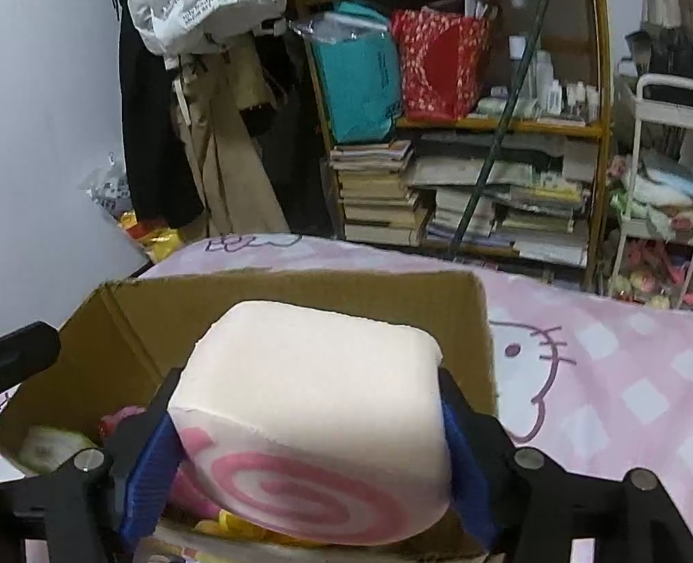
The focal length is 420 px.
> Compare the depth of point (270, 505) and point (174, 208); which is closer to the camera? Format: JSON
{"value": "point (270, 505)"}
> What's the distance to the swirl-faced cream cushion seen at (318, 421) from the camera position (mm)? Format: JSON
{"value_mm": 90}
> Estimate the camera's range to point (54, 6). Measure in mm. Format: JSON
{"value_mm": 768}
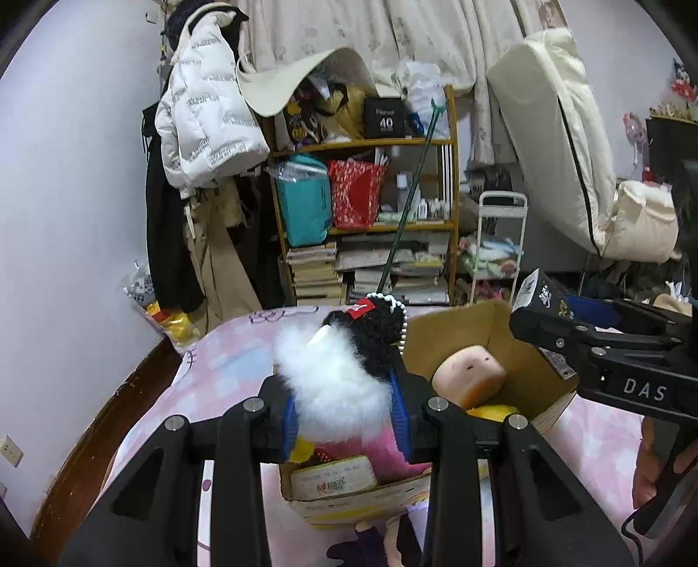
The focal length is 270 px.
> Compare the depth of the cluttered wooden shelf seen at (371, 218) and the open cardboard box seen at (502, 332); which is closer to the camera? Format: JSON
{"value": "open cardboard box"}
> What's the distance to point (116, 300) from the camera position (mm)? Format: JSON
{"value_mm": 763}
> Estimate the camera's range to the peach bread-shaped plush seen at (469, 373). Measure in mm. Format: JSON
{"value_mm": 245}
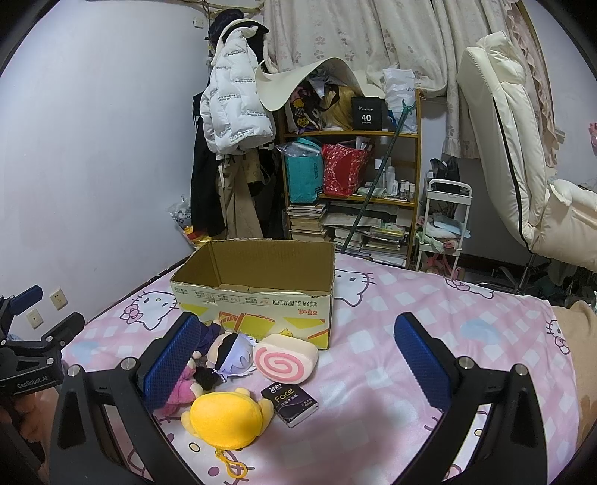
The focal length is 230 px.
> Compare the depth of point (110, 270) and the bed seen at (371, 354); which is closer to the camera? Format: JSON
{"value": "bed seen at (371, 354)"}
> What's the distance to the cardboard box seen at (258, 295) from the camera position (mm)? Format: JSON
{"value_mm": 287}
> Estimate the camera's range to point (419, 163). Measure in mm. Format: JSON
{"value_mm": 858}
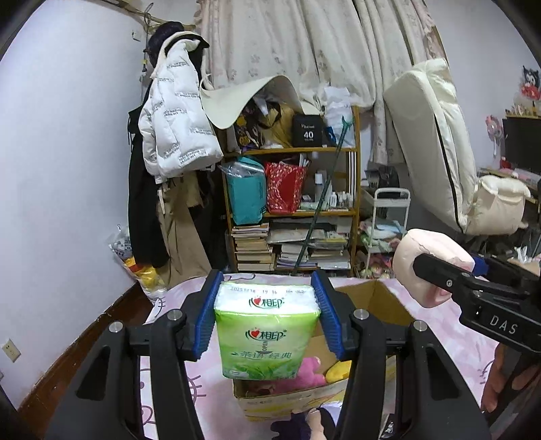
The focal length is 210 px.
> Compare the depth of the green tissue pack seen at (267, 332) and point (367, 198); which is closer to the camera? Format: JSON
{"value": "green tissue pack seen at (267, 332)"}
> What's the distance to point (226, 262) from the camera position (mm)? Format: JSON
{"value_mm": 1218}
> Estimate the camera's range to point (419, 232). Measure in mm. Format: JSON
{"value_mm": 146}
